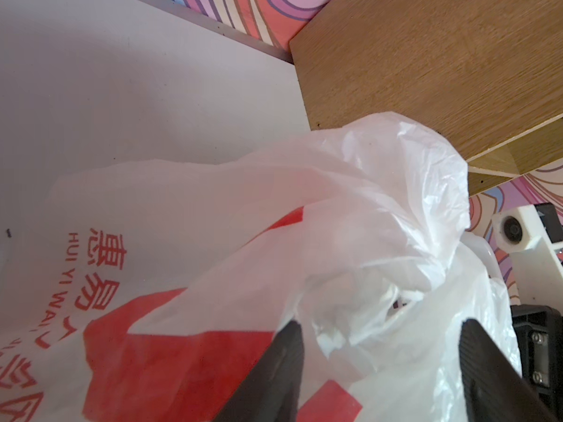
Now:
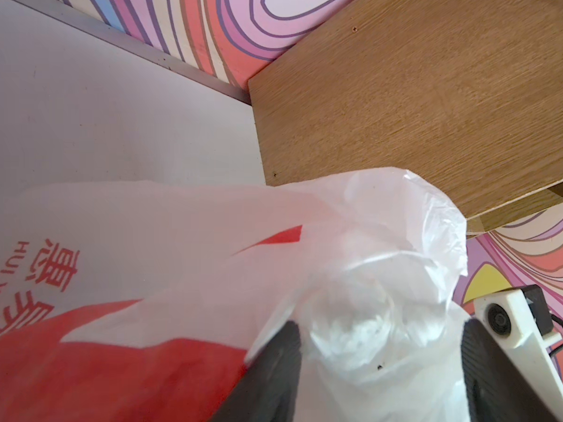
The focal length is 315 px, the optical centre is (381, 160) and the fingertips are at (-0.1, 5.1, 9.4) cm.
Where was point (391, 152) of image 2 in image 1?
[419, 94]
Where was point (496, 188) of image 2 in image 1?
[516, 119]
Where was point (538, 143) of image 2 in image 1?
[557, 72]
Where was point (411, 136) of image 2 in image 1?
[437, 77]
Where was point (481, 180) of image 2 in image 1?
[502, 112]
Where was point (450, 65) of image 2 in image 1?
[473, 5]
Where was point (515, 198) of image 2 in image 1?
[535, 127]
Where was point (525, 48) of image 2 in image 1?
out of view
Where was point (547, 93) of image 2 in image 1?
out of view
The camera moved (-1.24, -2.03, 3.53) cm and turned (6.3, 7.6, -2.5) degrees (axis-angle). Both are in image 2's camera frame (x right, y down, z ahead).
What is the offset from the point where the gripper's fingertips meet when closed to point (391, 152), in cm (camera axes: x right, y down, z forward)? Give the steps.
In image 1: (419, 94)
Lens distortion: small, but non-square pixels can throw off triangulation
Depth: about 31.0 cm
Right of the camera = (x - centre x) * depth / focal length = (391 - 381) * 31.0 / 315 = 1.0 cm
Down from the camera = (y - centre y) * depth / focal length = (152 - 160) * 31.0 / 315 = -0.8 cm
Offset = (right, down, depth) - fingertips = (1.0, -0.8, 31.0) - (-0.1, 5.1, 9.4) = (1.1, -5.9, 21.6) cm
Between the fingers? no
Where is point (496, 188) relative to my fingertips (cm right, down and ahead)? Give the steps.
In image 1: (516, 119)
Lens distortion: small, but non-square pixels can throw off triangulation
Depth: about 26.1 cm
Right of the camera = (x - centre x) * depth / focal length = (496 - 381) * 26.1 / 315 = 9.5 cm
Down from the camera = (y - centre y) * depth / focal length = (188 - 160) * 26.1 / 315 = 2.3 cm
Offset = (right, down, depth) - fingertips = (9.5, 2.3, 26.1) - (-0.1, 5.1, 9.4) = (9.6, -2.8, 16.7) cm
Between the fingers? no
